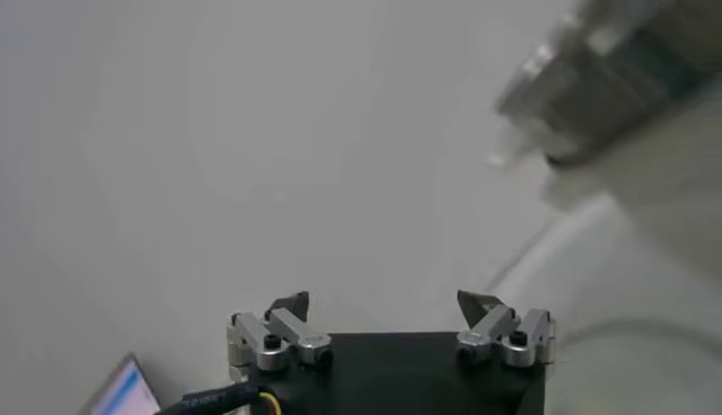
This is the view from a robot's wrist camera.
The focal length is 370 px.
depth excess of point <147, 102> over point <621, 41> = 508 millimetres
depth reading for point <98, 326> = 783 millimetres
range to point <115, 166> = 737 millimetres
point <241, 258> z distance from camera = 719 millimetres
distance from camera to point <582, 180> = 289 millimetres
